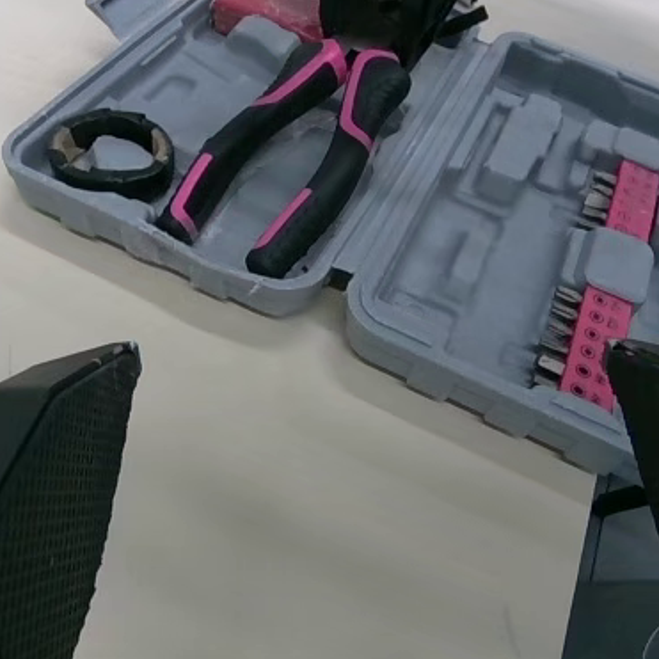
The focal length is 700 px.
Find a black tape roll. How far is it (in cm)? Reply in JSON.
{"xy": [141, 185], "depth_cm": 24.0}
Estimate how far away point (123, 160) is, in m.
0.250
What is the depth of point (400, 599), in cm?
17.8
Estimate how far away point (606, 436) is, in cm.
18.8
